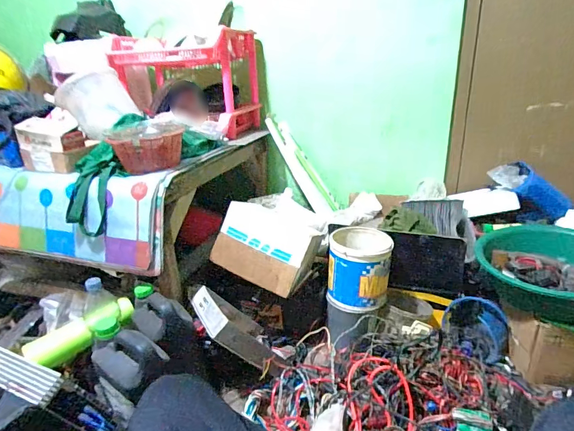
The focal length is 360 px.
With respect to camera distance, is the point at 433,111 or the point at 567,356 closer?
the point at 567,356

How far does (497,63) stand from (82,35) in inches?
55.15

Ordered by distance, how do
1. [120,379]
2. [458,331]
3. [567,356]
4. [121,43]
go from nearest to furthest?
[120,379] → [567,356] → [458,331] → [121,43]

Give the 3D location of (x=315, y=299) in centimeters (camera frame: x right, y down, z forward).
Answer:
(9.3, 26.9, 116.0)

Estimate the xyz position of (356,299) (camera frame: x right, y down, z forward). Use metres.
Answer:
(0.196, 0.237, 1.020)

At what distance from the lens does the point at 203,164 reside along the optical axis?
1049 mm

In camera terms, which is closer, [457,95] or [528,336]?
[528,336]

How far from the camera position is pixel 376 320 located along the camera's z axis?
3.550 ft

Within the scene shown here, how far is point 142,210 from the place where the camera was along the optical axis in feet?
2.891

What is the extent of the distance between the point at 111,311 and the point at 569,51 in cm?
156.2

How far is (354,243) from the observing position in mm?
1091

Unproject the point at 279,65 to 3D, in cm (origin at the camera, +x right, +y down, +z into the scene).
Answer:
(-2.8, -57.1, 138.3)

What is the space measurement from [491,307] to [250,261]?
71.9 cm

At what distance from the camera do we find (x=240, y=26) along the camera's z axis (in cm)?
128.8

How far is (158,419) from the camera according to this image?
482mm

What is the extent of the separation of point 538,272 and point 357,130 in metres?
0.774

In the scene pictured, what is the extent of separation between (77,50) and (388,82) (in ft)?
3.597

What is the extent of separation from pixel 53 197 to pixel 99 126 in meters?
0.318

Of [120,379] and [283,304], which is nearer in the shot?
[120,379]

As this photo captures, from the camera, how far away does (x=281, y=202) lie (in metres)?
1.459

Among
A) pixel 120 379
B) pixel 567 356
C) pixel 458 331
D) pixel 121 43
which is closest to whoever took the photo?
pixel 120 379

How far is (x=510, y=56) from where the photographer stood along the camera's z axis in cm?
120.3

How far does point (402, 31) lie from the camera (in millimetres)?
1259
